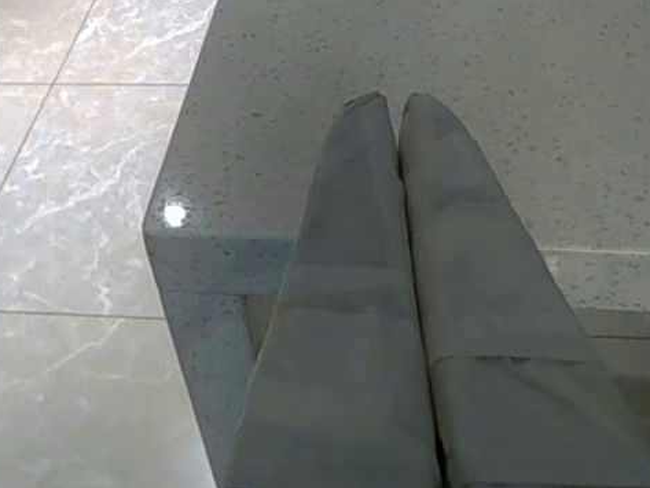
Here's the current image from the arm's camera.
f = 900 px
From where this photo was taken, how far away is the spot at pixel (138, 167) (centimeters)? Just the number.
169.8
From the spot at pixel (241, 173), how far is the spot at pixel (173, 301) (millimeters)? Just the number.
69
